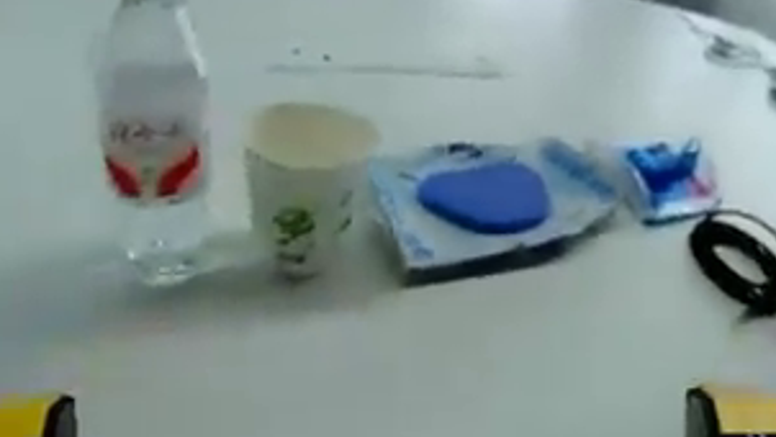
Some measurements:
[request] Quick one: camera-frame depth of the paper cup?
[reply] Approx. 29.0 centimetres.
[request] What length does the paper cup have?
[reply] Approx. 9.3 centimetres.
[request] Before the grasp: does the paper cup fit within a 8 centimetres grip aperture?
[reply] Yes.
